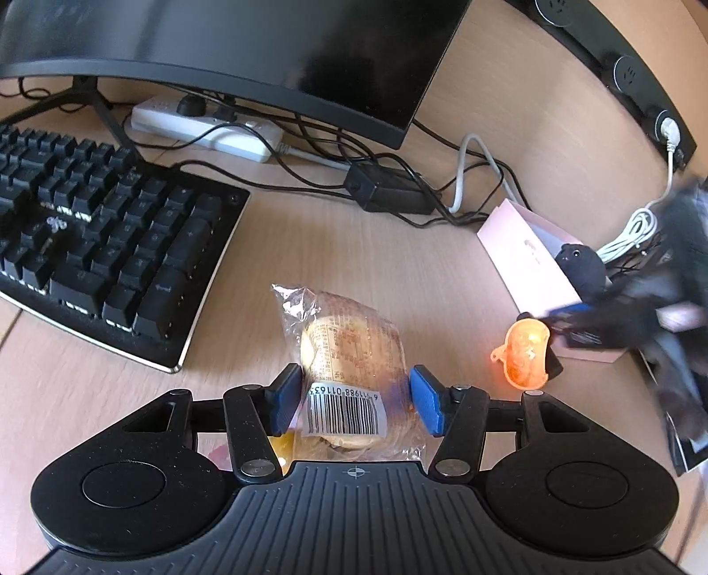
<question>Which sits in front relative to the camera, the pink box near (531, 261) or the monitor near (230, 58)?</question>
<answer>the monitor</answer>
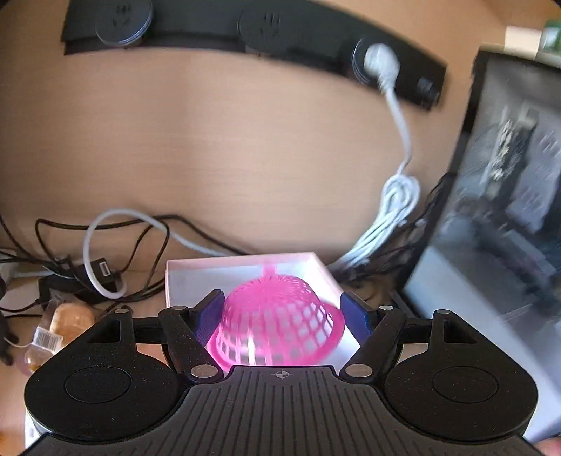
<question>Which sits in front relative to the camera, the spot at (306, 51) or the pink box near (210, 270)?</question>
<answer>the spot at (306, 51)</answer>
